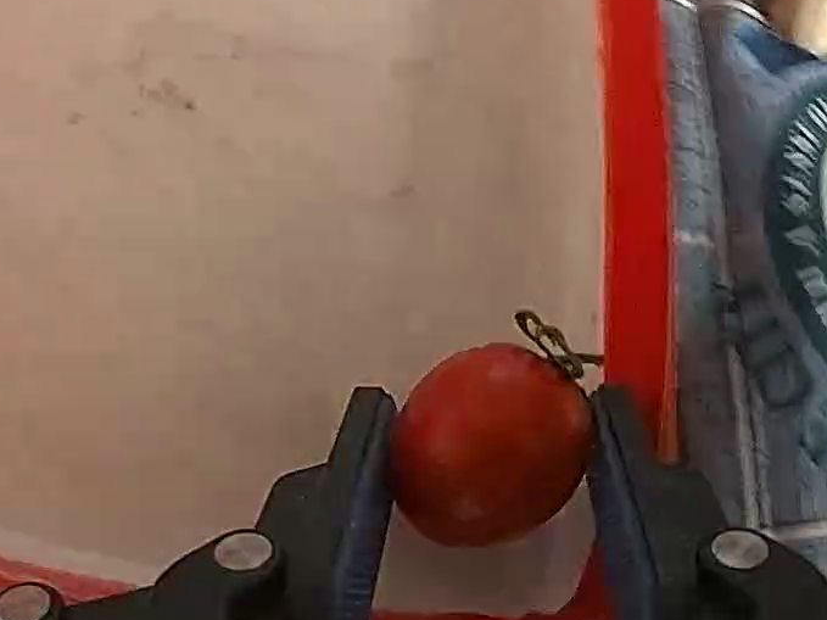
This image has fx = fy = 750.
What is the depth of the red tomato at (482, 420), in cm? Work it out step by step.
Actual span ≈ 2.8 cm
Edges: (431, 369), (565, 503)
Span in the image = √((565 − 431)² + (503 − 369)²) = 190 px
Distance from the camera = focal length × actual span ÷ span in the image = 750 × 2.8 ÷ 190 = 11.1 cm
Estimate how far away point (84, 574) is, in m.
0.104
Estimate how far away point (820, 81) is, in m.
0.197
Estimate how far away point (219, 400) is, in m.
0.123
